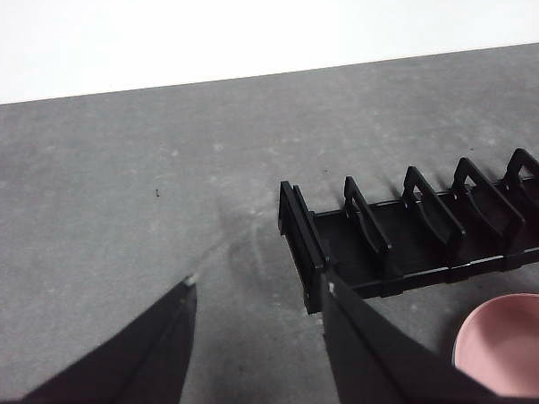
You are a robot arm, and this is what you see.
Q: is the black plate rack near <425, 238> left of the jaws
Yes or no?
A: no
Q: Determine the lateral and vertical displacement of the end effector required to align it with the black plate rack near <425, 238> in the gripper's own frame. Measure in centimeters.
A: 18.9 cm right / 14.5 cm down.
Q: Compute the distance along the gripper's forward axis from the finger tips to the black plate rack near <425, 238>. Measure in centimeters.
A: 31.5 cm forward.
